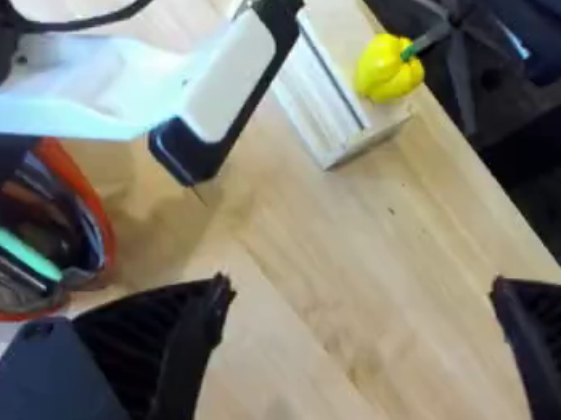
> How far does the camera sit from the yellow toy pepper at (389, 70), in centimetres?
Approximately 53.6 centimetres.
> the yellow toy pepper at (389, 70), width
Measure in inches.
Approximately 2.3 inches.
